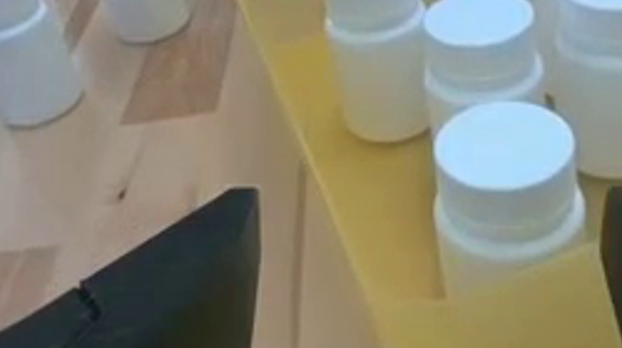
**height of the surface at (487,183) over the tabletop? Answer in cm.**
7.2 centimeters

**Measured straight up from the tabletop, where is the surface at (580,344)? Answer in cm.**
2.9 centimeters

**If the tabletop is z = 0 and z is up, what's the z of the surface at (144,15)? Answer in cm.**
1.8 centimeters

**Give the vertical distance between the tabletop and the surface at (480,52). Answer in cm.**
6.9 centimeters

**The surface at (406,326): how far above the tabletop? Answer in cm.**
5.6 centimeters

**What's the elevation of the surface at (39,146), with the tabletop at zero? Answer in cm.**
0.0 centimeters

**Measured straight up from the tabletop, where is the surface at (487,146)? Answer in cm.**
7.3 centimeters

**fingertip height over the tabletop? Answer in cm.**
12.9 centimeters

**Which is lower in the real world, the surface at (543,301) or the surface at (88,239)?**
the surface at (88,239)

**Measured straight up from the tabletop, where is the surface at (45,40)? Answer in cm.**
4.0 centimeters

